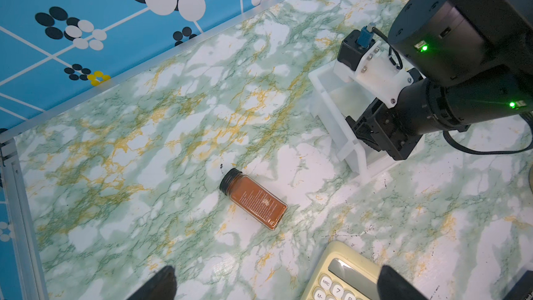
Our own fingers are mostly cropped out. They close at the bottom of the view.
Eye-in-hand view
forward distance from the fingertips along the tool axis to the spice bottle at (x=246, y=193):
20 cm
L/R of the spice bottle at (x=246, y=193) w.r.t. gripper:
left
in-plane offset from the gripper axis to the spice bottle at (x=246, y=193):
left: 4 cm and down: 10 cm
